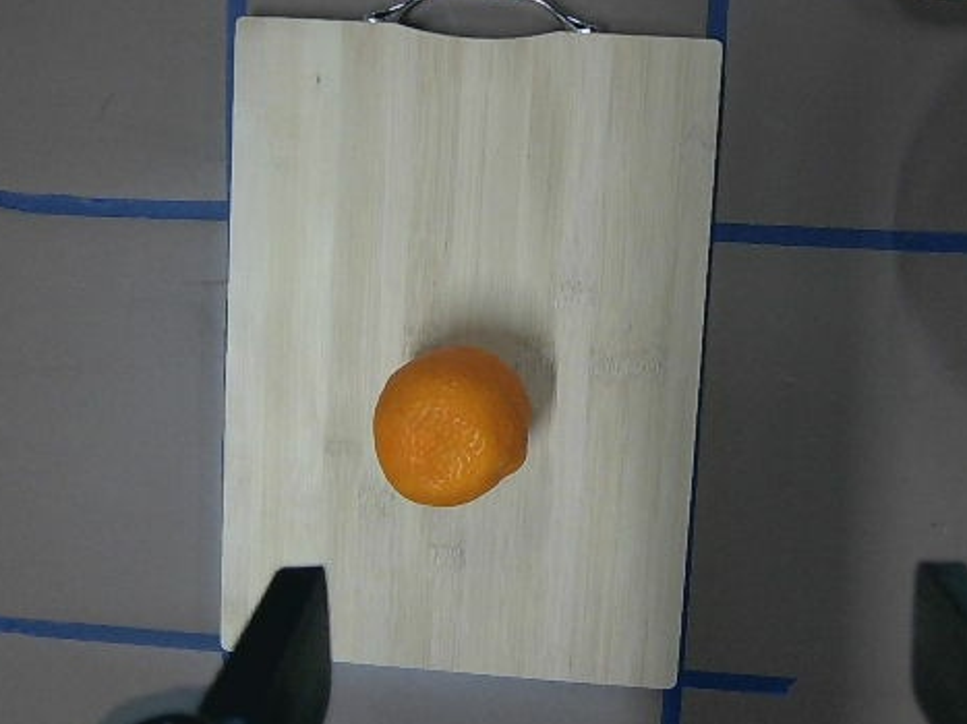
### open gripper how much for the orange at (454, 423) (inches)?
2.8 in

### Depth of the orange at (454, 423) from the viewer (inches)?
16.5 in

